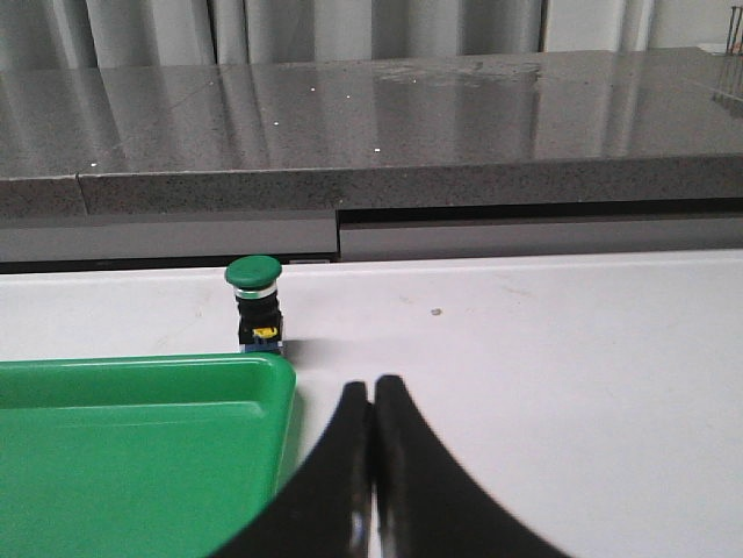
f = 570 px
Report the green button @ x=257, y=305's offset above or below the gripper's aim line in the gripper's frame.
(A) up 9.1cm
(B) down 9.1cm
B
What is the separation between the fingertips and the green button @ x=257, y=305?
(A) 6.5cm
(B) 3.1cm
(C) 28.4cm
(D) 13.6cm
C
